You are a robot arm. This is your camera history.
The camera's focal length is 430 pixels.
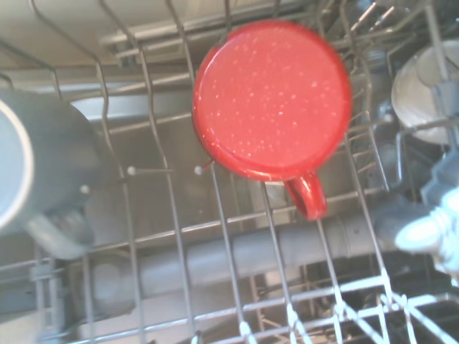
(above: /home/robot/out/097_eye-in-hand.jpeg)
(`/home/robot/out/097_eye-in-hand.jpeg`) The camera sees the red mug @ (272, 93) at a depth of 21.9 cm.
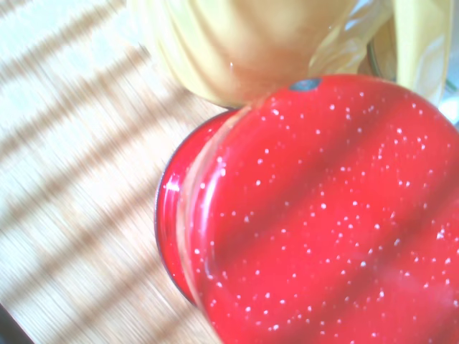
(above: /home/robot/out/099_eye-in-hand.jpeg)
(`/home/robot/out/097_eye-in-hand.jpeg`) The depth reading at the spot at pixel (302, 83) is 21.9 cm.
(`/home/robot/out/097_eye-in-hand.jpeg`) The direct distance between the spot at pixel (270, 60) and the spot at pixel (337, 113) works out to 4.4 cm.
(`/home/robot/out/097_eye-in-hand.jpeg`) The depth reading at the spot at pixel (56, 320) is 29.0 cm.
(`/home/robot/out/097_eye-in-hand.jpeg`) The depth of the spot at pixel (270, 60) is 21.9 cm.
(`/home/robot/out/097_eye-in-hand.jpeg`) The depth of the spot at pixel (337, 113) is 21.9 cm.
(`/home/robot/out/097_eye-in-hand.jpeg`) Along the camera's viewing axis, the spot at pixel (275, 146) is 21.9 cm out.
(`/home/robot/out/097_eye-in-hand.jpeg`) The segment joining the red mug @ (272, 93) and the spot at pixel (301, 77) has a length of 1.6 cm.
